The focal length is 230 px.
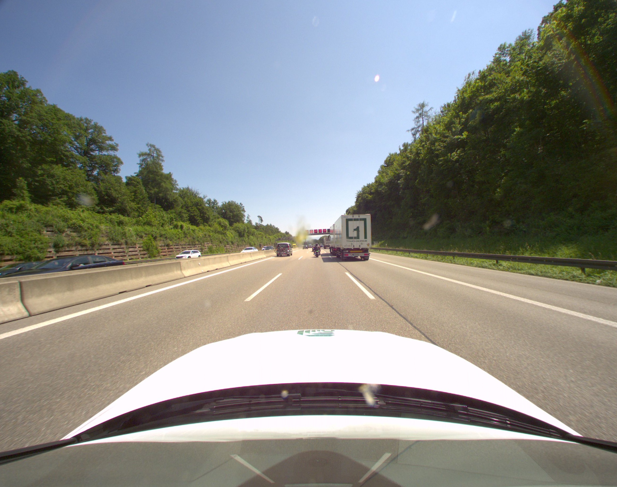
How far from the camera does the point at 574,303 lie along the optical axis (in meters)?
5.41

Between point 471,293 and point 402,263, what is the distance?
33.0 ft

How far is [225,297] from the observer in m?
6.74

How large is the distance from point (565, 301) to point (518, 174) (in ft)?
69.8

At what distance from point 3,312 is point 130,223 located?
138 feet

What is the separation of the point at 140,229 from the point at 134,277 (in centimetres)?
3933

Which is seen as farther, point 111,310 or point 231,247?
point 231,247

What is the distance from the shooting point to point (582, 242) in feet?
37.3

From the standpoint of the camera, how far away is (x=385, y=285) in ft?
26.9

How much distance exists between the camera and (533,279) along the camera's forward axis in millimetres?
8733

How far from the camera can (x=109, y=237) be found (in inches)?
1316

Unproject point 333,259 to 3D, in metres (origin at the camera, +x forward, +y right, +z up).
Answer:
(22.52, 2.04, -1.68)

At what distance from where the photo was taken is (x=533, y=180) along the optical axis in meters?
17.1

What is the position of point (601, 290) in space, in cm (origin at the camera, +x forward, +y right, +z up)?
(667, 833, -138)

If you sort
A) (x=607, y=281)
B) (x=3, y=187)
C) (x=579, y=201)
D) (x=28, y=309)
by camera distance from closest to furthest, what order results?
(x=28, y=309) → (x=607, y=281) → (x=579, y=201) → (x=3, y=187)

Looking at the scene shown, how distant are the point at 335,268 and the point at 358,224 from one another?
6.58 m

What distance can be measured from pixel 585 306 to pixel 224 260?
16.9 m

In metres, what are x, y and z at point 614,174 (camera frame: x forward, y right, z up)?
(13.72, 17.94, 3.96)

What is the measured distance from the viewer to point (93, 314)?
17.4 feet

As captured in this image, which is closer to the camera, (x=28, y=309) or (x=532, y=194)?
(x=28, y=309)

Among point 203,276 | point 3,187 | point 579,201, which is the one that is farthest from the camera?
point 3,187

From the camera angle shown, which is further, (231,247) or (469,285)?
(231,247)

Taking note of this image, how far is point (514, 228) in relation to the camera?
672 inches
